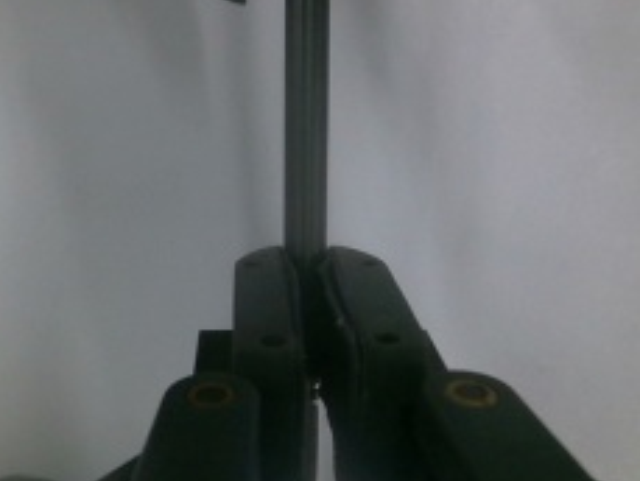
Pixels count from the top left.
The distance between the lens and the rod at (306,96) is 88 mm.
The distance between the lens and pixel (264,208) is 156 mm.
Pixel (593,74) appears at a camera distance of 161 mm.
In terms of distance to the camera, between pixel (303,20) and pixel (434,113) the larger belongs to pixel (434,113).
